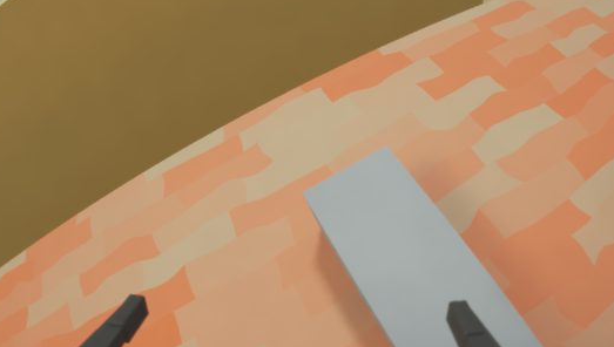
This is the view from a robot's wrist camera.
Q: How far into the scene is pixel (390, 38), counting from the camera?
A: Approximately 49.6cm.
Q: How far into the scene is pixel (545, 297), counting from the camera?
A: Approximately 16.5cm.
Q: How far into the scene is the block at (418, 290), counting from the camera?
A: Approximately 14.8cm.
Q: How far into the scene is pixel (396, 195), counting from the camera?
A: Approximately 17.6cm.
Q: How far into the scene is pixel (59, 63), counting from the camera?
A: Approximately 32.9cm.
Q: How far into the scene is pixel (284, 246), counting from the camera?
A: Approximately 22.2cm.
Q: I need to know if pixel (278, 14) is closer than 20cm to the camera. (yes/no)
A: No.
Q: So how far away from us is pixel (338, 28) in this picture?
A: Approximately 45.2cm.
